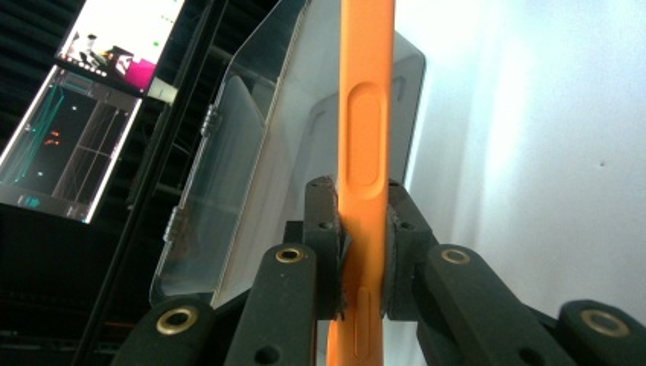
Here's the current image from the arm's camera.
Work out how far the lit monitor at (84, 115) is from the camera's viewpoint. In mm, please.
roughly 1432 millimeters
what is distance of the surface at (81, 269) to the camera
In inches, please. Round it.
roughly 55 inches
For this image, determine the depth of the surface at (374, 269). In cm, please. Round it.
roughly 9 centimeters
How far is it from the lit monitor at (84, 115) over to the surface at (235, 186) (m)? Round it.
roughly 1.49 meters
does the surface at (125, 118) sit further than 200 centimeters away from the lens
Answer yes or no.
no
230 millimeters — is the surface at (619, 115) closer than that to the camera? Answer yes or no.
yes
